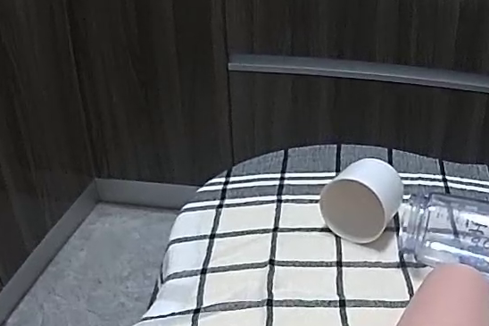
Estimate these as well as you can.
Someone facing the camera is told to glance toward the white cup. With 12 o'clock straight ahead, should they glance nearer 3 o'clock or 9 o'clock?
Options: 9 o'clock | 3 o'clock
9 o'clock
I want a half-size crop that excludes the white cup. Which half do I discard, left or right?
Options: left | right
right
